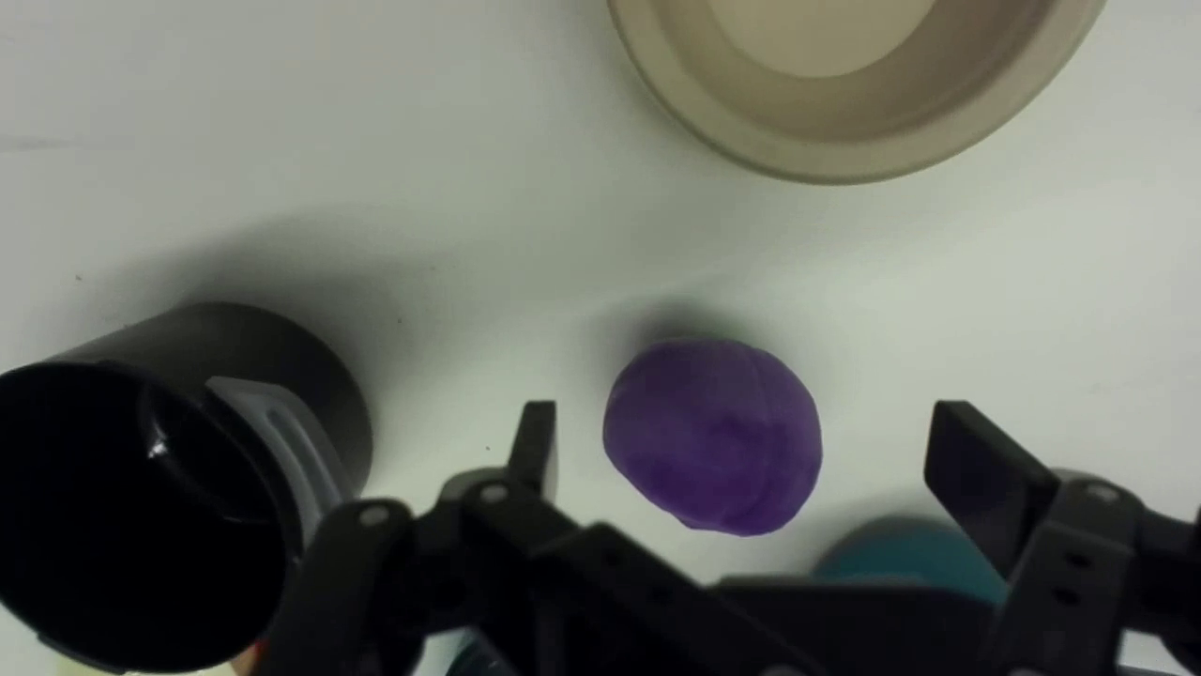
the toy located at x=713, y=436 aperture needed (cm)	7.5
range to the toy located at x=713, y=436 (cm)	22.0
